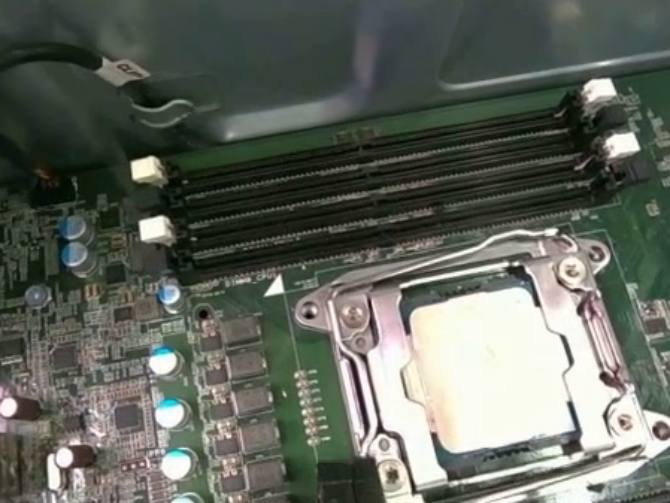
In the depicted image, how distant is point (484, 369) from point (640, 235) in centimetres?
7.4

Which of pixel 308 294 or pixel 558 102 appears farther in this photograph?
pixel 558 102

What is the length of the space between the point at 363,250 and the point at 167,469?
8.6 cm

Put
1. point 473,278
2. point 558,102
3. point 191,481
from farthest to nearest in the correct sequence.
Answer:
point 558,102, point 473,278, point 191,481

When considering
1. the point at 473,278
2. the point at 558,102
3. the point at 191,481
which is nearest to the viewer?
the point at 191,481

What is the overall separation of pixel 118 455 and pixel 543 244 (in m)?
0.14

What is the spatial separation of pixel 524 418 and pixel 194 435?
0.308 feet

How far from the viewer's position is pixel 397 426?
167mm

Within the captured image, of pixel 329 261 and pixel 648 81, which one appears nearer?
pixel 329 261

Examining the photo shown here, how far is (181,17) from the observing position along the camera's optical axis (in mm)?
148

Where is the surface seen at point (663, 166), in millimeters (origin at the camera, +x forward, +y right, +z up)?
(206, 113, 29)

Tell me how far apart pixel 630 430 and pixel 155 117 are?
166 millimetres

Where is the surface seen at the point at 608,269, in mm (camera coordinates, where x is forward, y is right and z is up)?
(192, 88, -6)

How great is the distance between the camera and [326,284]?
7.29 inches

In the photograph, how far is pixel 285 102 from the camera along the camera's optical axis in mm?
194

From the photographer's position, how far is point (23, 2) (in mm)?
131

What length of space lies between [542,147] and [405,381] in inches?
3.64

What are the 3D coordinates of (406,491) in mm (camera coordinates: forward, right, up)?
(164, 20, -67)

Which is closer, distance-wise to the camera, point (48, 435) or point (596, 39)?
point (48, 435)

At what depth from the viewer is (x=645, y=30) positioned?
196 mm

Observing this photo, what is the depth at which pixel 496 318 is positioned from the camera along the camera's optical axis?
0.579ft

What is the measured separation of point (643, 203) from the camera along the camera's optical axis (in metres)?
0.20

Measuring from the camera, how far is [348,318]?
0.18m
